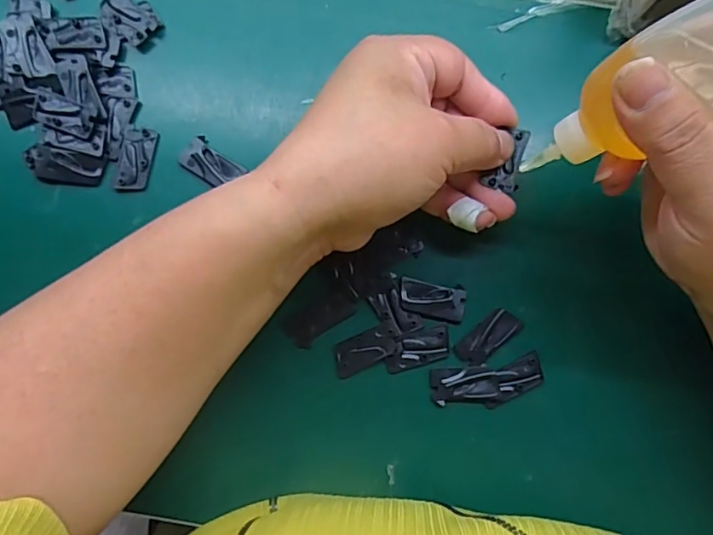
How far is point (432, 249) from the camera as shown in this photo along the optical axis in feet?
0.945

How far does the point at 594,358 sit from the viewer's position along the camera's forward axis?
0.277 m

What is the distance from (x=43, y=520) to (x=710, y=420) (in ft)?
0.970

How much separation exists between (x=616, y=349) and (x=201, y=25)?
275mm

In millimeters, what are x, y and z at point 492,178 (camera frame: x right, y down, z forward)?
(66, -43, 265)

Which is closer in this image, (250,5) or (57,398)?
(57,398)

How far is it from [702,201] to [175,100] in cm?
24.8

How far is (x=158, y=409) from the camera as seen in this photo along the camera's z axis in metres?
0.235

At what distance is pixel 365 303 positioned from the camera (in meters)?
0.284

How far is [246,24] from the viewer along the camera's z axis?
0.296 meters

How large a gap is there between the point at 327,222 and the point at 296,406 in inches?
4.55

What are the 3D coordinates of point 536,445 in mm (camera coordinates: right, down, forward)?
(91, 91, 279)

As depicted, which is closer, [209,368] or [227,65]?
[209,368]

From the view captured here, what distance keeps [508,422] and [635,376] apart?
0.066 metres

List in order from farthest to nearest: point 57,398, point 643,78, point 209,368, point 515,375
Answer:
1. point 515,375
2. point 209,368
3. point 57,398
4. point 643,78

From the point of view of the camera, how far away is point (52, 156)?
0.284 m

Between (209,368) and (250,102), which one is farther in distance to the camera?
(250,102)

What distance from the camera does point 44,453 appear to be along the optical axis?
0.679 feet

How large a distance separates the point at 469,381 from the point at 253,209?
143 millimetres

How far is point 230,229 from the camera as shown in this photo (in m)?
0.208

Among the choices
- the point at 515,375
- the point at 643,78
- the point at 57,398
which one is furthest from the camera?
the point at 515,375

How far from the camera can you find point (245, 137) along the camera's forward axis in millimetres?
289

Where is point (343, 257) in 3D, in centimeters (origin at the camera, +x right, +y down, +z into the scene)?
(-0.7, -0.5, 28.6)
